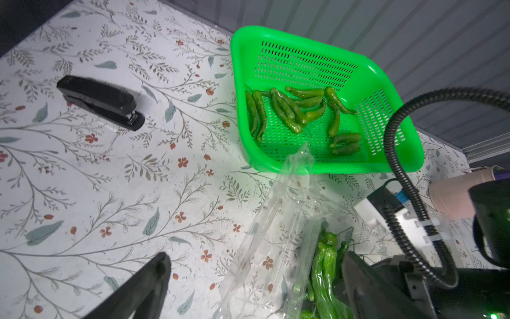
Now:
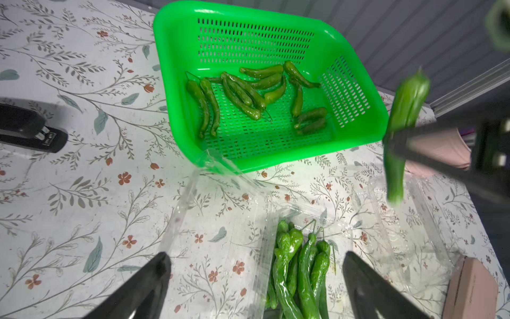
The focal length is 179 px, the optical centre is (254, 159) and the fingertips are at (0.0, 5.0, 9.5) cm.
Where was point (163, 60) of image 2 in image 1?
[236, 71]
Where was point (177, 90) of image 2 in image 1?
[245, 97]
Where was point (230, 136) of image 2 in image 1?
[271, 143]
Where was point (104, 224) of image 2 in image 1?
[163, 197]
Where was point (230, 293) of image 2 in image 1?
[258, 284]
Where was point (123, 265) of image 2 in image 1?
[173, 236]
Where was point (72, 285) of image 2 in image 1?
[133, 242]
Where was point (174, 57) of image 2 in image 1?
[242, 70]
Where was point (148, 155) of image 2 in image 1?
[203, 147]
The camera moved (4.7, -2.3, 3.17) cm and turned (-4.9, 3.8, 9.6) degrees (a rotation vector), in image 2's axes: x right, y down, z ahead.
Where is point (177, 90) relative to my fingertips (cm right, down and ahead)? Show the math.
Same point in image 1: (245, 97)
Lens distortion: small
Without the rotation = (245, 97) rotated by (4.9, -3.8, -9.6) degrees = (221, 82)
Shift in x = 221 - 177 = 44 px
Pixels from centre = 221 - 254 = -33 px
Depth = (focal length × move right - pixels from centre × move ahead) / shift = (179 × 4.7 - (-33) × 3.17) / 44 = (841.3 - (-104.61)) / 44 = 945.91 / 44 = 21.5 cm
Right of the camera ≈ -9.3 cm
Down from the camera ≈ -7.7 cm
Offset = (right, down, depth) - fingertips = (-9.3, -7.7, 21.5) - (0.0, 5.0, 9.5) = (-9.3, -12.7, 12.0) cm
Would the fingertips close on that exact spot? no
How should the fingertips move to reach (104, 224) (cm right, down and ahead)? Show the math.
Same point in image 1: (163, 197)
Lens distortion: small
Without the rotation = (163, 197) rotated by (4.9, -3.8, -9.6) degrees = (156, 198)
Shift in x = 156 - 104 = 52 px
Pixels from centre = 156 - 254 = -98 px
Depth = (focal length × move right - pixels from centre × move ahead) / shift = (179 × 4.7 - (-98) × 3.17) / 52 = (841.3 - (-310.66)) / 52 = 1151.96 / 52 = 22.2 cm
Right of the camera ≈ -18.7 cm
Down from the camera ≈ 7.5 cm
Offset = (right, down, depth) - fingertips = (-18.7, 7.5, 22.2) - (0.0, 5.0, 9.5) = (-18.7, 2.5, 12.7) cm
Would the fingertips close on that exact spot? no
